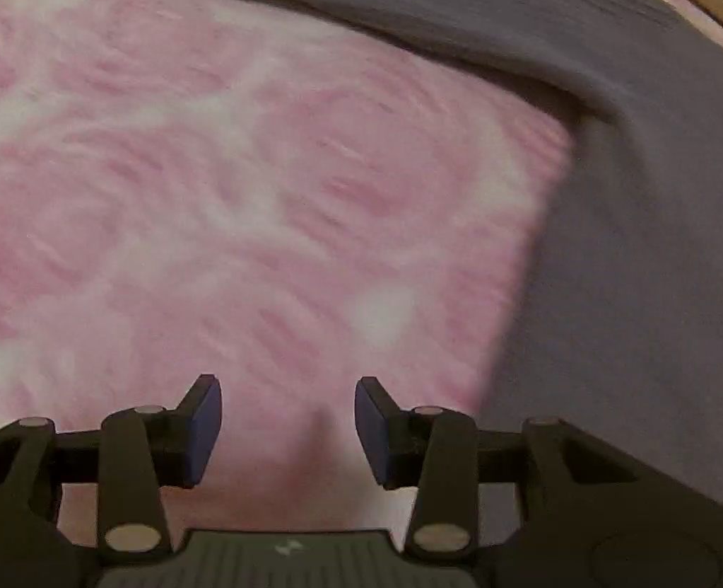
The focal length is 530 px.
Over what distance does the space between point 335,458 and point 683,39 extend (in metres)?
0.39

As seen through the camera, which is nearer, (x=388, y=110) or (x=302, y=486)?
(x=302, y=486)

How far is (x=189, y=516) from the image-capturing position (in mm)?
187

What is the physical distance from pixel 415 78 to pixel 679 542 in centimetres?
26.4

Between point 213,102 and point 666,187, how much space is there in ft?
0.83

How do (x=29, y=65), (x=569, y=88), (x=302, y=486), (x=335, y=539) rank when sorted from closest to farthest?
(x=335, y=539) → (x=302, y=486) → (x=29, y=65) → (x=569, y=88)

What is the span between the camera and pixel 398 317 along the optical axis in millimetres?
230

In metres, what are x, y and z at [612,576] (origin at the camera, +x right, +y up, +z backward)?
(0.033, -0.035, -0.054)

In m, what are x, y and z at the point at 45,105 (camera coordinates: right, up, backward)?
(-0.161, 0.097, -0.225)

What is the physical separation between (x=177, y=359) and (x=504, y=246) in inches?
6.29

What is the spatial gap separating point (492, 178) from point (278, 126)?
0.11 m

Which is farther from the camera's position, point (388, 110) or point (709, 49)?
point (709, 49)

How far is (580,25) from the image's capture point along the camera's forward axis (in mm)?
300

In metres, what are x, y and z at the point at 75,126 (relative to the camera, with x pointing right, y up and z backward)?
(-0.140, 0.083, -0.225)

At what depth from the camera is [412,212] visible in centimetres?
24.7

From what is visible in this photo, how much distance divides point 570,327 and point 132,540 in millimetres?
209

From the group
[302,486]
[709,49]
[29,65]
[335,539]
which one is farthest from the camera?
[709,49]

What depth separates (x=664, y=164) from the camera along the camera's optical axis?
0.27 m

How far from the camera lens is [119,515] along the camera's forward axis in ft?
0.21

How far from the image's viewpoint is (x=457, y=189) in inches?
10.12

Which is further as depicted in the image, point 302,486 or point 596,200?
point 596,200

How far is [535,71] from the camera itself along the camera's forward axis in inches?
10.74

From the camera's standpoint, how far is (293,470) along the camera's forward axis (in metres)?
0.20
